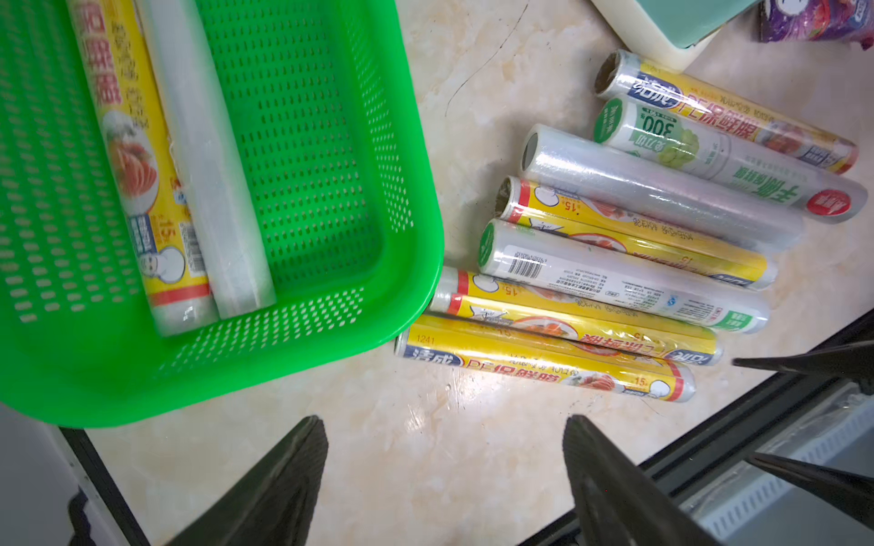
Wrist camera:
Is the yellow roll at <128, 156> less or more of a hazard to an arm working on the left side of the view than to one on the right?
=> more
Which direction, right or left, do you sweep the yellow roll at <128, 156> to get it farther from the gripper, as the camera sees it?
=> left
